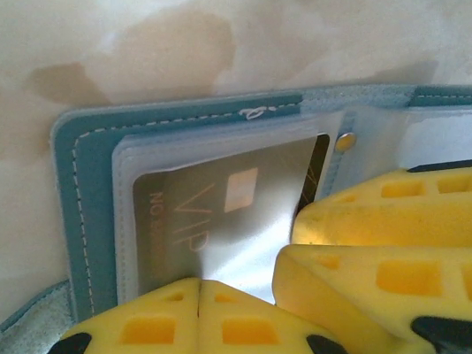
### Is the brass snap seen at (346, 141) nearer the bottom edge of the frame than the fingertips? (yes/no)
no

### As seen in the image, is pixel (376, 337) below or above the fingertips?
below

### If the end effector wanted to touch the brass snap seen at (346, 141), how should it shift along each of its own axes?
right by 0.042 metres; up by 0.036 metres; forward by 0.025 metres

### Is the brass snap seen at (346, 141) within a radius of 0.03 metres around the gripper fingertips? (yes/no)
no

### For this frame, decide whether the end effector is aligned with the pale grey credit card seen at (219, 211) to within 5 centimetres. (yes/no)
yes

